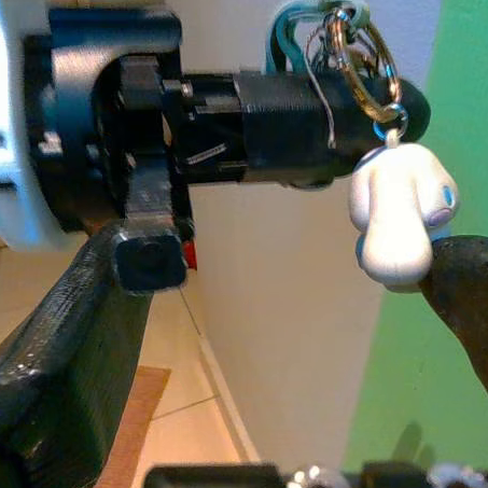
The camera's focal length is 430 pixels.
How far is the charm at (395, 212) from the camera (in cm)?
10.4
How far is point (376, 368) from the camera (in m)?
0.333
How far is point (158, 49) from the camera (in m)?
0.109
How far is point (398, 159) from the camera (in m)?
0.101
